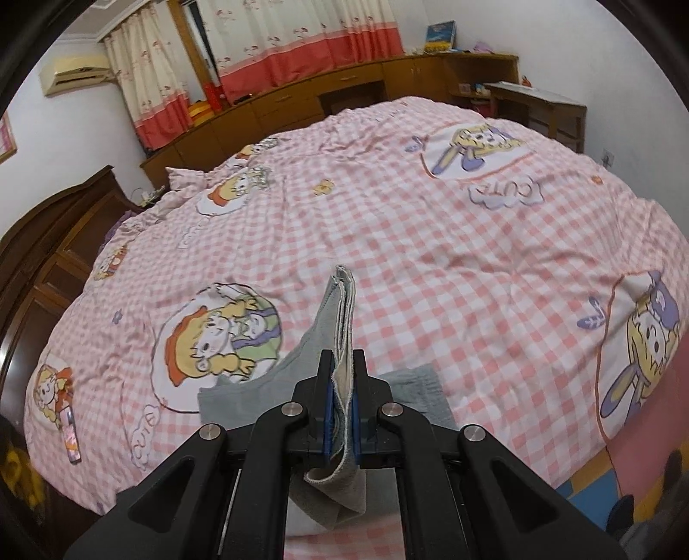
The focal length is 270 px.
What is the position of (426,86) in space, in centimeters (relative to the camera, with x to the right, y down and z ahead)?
(67.6, -169.6, 166.2)

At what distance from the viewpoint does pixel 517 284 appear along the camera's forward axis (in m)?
0.312

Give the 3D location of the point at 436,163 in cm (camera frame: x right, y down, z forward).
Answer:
(20.6, -28.4, 52.7)

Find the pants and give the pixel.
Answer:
(339, 318)

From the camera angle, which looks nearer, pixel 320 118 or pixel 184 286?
pixel 184 286

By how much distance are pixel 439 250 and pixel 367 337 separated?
18.3 centimetres

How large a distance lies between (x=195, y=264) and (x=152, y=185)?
2143 millimetres

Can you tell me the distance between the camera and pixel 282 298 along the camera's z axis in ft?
1.404

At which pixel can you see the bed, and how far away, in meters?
(430, 241), 0.414 meters

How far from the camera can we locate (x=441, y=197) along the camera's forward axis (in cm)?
45.1

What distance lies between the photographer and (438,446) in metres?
0.060

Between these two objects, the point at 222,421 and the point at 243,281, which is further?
the point at 243,281

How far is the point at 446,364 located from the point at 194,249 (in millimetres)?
636

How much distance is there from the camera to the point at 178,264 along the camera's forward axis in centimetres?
59.5

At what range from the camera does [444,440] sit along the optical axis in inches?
2.67

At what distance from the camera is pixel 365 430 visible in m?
0.073

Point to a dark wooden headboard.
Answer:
(47,241)

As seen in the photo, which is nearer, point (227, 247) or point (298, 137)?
point (227, 247)

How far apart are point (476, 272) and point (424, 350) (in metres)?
0.146

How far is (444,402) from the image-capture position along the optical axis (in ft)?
0.763
